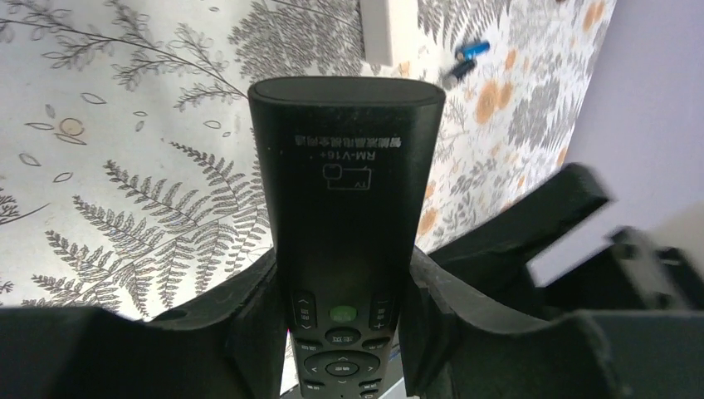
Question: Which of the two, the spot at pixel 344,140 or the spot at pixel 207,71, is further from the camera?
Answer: It would be the spot at pixel 207,71.

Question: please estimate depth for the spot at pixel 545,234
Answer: Roughly 14.7cm from the viewpoint.

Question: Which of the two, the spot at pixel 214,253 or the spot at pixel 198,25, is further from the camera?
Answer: The spot at pixel 214,253 is farther.

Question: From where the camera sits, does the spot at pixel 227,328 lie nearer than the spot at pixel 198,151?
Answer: Yes

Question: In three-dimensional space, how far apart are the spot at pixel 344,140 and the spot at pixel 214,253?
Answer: Around 16.6cm, point to point.

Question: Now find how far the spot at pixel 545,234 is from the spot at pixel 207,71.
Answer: My estimate is 17.1cm.

